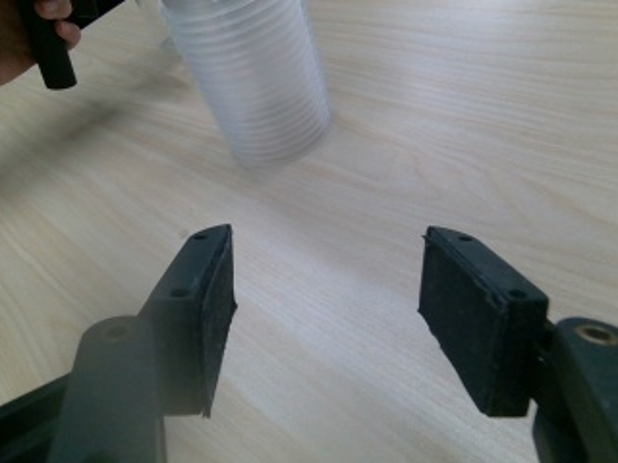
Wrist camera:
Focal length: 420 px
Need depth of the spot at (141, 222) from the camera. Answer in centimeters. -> 24.9 cm
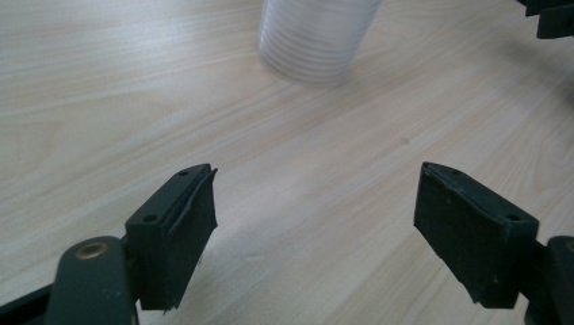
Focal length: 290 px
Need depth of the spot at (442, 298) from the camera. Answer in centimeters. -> 14.1 cm
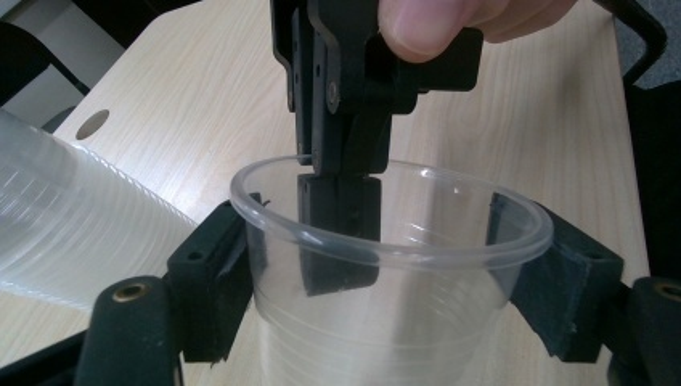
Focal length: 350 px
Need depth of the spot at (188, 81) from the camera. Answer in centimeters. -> 38.5 cm
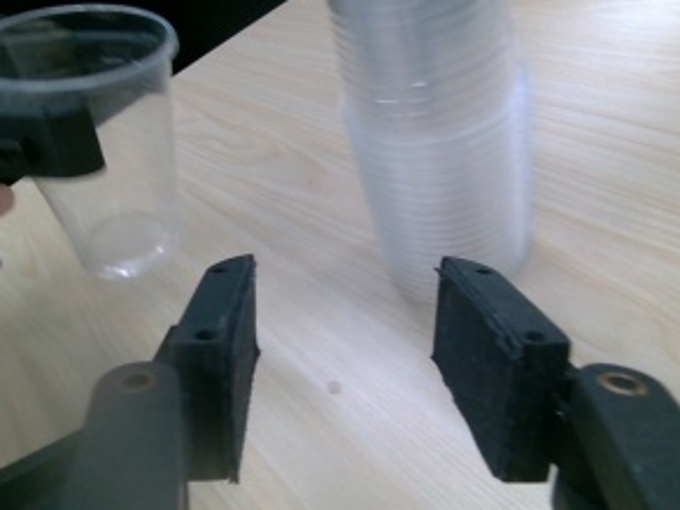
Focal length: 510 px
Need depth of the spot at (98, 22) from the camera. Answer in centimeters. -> 19.4 cm
